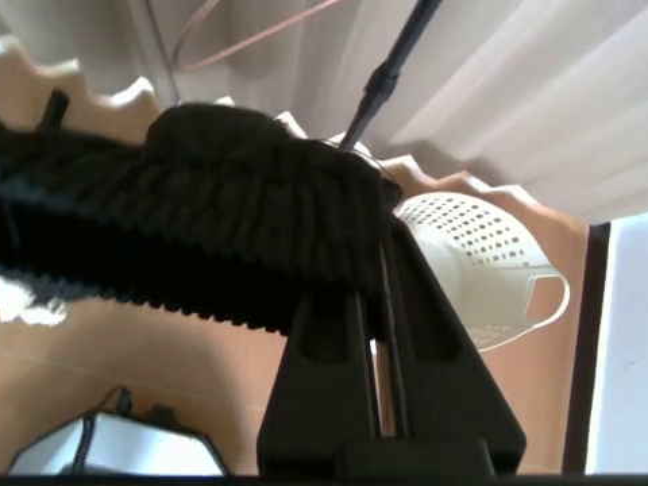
- Estimate the camera's range to pixel 188,327. (in m)
- The depth of pixel 188,327 is 1.22 metres.
- For this image, determine the depth of pixel 631,31. (in m)
- From the viewpoint of this photo, pixel 631,31 is 0.69 metres away.
- Need depth of pixel 278,104 from the camera. (in m)
- The distance between the lens and pixel 278,104 is 1.26 metres.
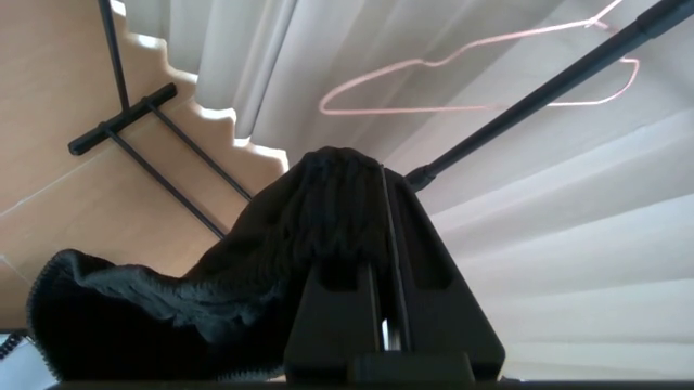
- Estimate the camera's range to pixel 144,213. (in m)
- The depth of pixel 144,213 is 1.13 metres.
- For this image, determine the depth of pixel 670,337. (in m)
- From the viewpoint of this photo, pixel 670,337 is 0.81 metres away.
- Need depth of pixel 257,102 from the camera. (in m)
- The distance between the lens and pixel 257,102 is 1.11 metres.
